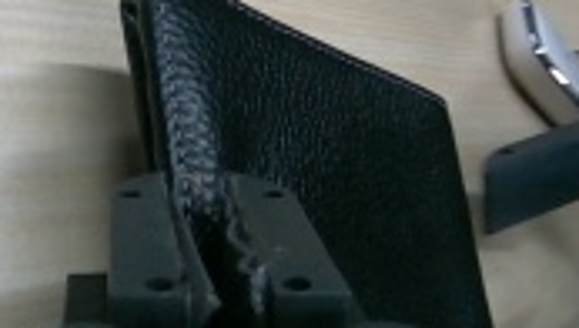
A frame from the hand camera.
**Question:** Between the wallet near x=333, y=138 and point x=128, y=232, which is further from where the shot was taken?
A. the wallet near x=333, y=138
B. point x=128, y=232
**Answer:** A.

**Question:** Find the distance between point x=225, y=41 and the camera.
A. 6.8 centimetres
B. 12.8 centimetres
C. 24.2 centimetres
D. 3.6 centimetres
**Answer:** B.

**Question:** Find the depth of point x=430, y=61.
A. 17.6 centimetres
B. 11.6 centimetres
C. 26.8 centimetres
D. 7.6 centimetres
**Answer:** C.

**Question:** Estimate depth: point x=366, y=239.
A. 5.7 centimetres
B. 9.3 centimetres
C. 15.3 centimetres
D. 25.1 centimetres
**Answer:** C.

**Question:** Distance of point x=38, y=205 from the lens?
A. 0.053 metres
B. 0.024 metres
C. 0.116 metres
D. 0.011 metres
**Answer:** C.

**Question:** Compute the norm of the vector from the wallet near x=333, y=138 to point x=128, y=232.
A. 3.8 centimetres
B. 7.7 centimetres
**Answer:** B.

